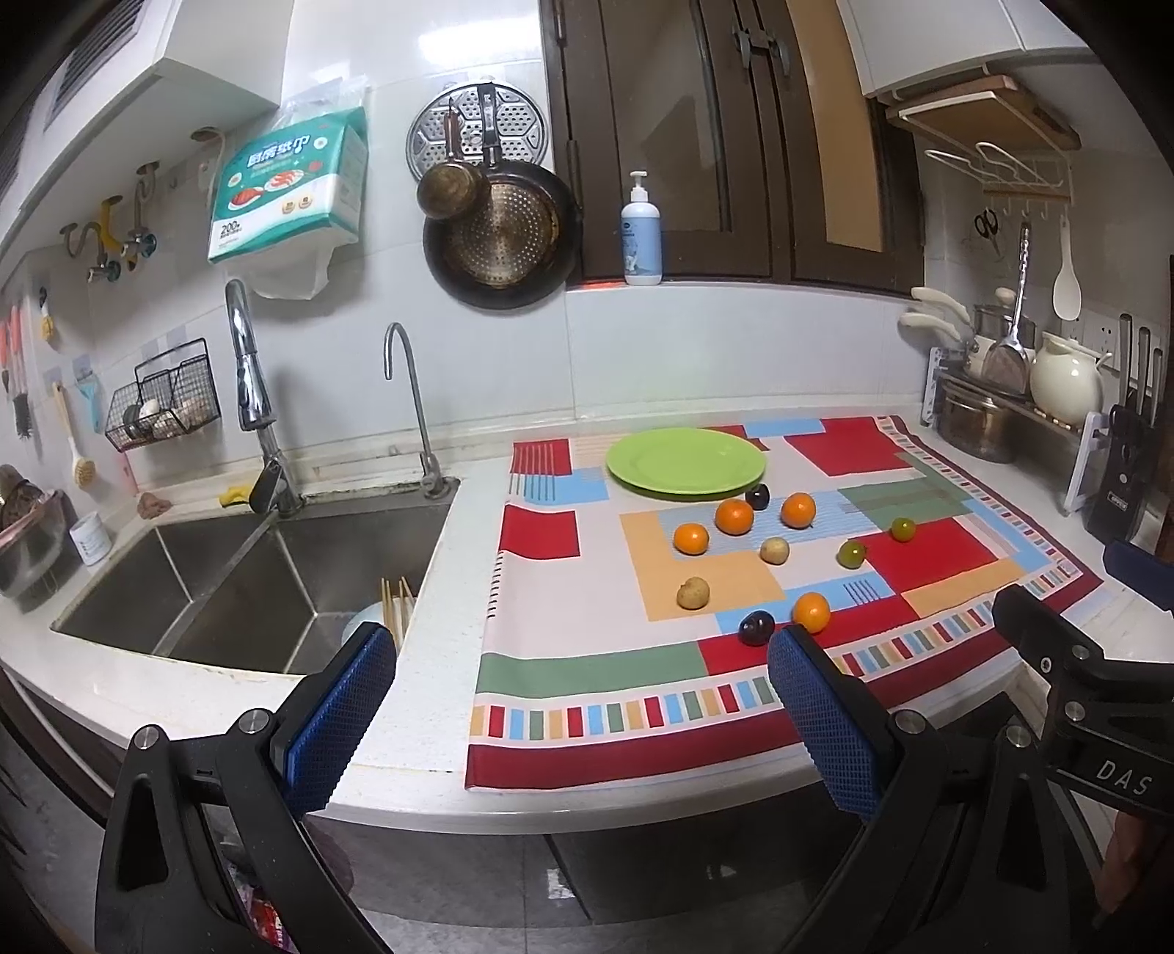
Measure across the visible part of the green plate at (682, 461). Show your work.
Physical span ≈ 21.8 cm
Opposite edges: (606, 461), (765, 461)
Span in the image = 765 - 606 = 159 px
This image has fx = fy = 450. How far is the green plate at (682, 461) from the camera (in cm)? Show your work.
Distance = focal length * physical span / span in the image = 450 * 21.8 / 159 = 61.7 cm
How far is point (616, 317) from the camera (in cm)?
63.9
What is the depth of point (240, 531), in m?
0.597
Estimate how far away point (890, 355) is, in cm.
68.3
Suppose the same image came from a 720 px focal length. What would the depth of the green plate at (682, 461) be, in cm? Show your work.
Distance = focal length * physical span / span in the image = 720 * 21.8 / 159 = 98.7 cm
